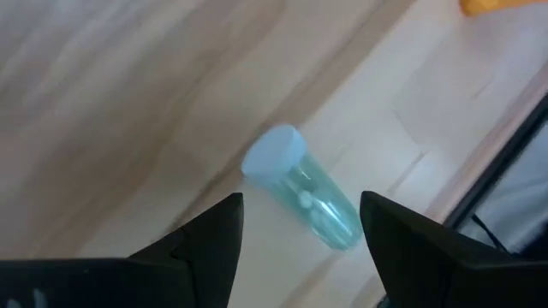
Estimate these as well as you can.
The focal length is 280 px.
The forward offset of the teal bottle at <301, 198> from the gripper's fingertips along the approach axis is 14 mm.
